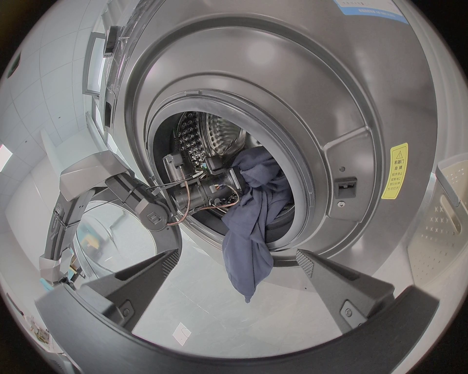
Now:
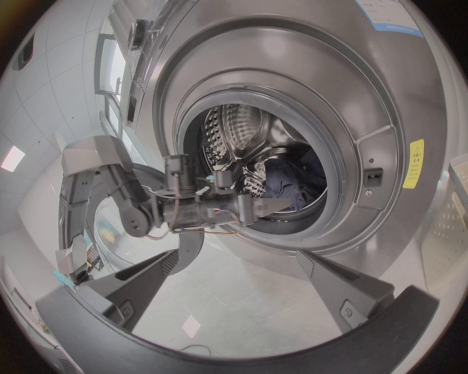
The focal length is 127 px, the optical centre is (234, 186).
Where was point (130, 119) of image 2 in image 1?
[107, 124]
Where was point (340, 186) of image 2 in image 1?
[307, 198]
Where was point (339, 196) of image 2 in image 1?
[307, 208]
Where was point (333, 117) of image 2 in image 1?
[294, 121]
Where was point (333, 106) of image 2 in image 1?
[293, 108]
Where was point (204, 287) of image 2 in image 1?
[186, 295]
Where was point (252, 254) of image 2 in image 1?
hidden
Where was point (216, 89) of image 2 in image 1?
[176, 96]
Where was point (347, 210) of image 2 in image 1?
[318, 222]
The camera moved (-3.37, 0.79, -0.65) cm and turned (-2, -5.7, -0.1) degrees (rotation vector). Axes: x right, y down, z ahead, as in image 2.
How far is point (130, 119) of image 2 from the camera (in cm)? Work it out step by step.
In image 1: (107, 124)
Lens distortion: too large to triangulate
Depth ~ 26.9 cm
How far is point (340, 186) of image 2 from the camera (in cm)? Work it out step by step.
In image 1: (307, 198)
Lens distortion: too large to triangulate
Depth ~ 12.2 cm
